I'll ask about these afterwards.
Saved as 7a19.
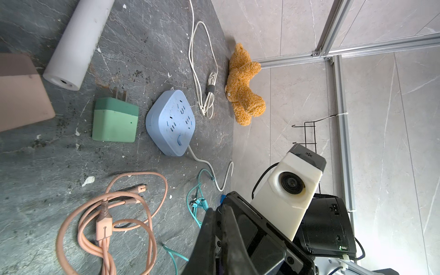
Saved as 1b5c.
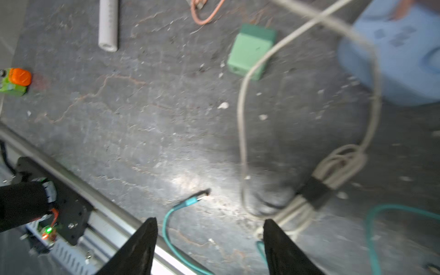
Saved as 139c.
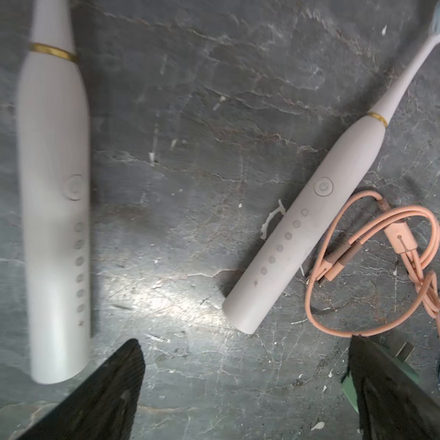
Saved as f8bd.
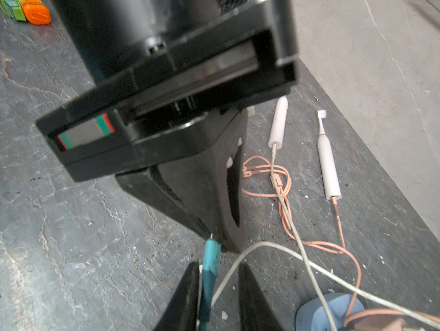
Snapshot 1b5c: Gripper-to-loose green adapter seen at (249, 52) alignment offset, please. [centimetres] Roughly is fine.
right 4, up 9

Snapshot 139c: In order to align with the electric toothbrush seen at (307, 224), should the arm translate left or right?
right

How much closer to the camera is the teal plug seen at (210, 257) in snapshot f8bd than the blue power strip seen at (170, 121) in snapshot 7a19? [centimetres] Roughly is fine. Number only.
17

